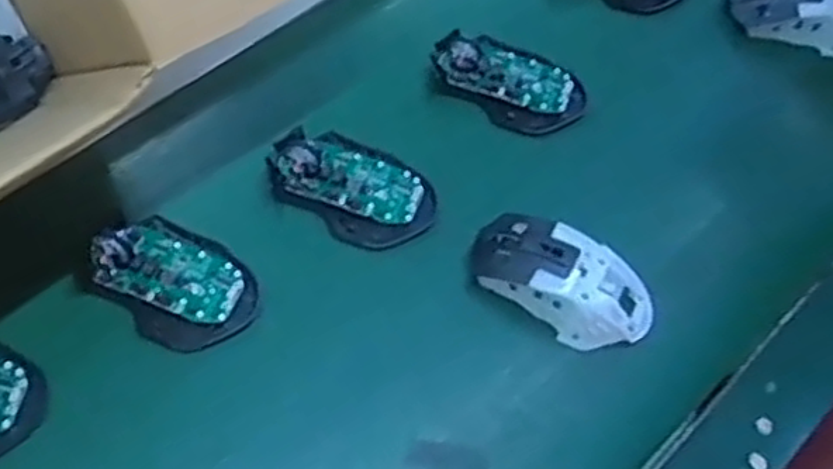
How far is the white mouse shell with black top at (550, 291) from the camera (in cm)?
56.6
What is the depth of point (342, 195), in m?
0.600
